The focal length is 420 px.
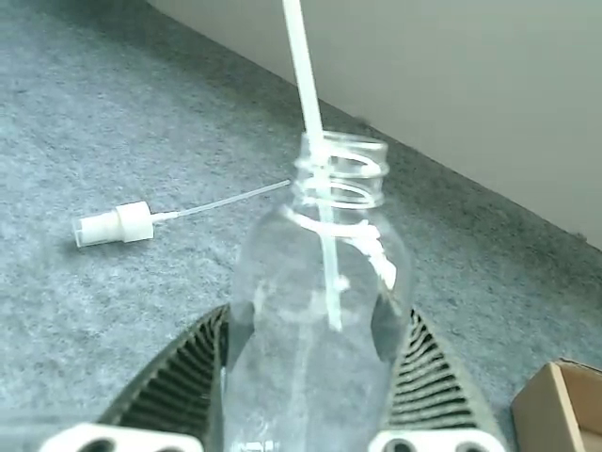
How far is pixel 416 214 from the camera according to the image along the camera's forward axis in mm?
362

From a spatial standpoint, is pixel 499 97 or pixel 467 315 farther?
pixel 499 97

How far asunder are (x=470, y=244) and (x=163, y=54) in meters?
0.40

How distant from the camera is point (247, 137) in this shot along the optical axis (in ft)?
1.29

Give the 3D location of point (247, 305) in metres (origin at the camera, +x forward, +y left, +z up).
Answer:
(0.104, 0.016, -0.019)

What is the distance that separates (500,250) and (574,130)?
5.02 inches

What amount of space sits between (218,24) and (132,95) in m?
0.22

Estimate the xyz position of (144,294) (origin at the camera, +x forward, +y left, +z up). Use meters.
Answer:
(0.232, 0.091, -0.037)

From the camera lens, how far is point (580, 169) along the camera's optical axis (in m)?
0.38

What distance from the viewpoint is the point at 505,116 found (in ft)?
1.31

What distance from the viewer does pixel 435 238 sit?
0.34m

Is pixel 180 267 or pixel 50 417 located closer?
pixel 50 417

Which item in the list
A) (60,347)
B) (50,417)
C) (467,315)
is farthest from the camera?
(467,315)

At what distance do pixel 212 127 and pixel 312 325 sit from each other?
32.3 cm

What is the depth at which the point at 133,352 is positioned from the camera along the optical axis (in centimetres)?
20.4

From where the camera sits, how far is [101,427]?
0.07 m

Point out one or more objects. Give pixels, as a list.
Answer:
- clear bottle (320, 283)

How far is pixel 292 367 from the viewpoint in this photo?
10.4cm
